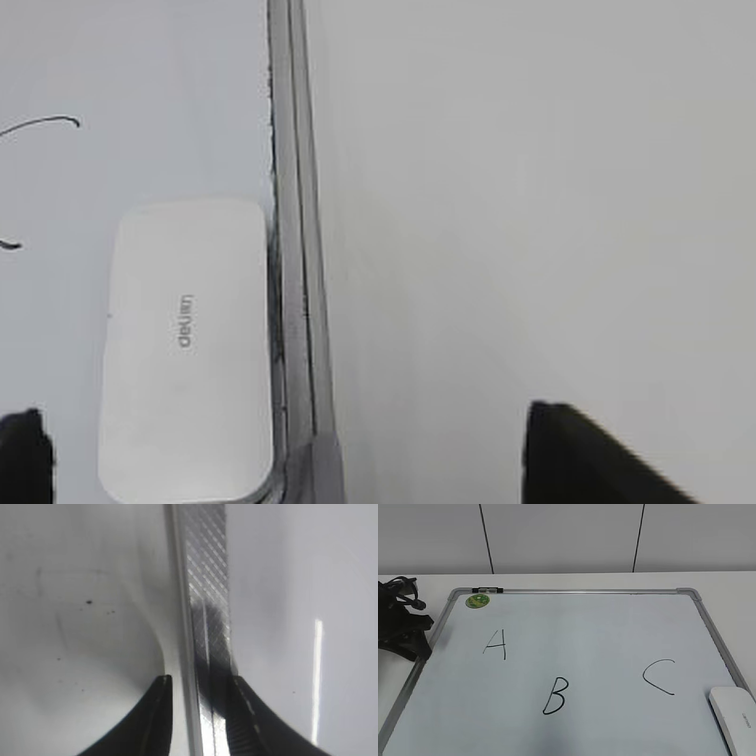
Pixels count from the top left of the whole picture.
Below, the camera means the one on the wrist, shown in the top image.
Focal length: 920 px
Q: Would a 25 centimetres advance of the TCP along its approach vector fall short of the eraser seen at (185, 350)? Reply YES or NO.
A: NO
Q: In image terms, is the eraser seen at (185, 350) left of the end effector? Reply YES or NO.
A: YES
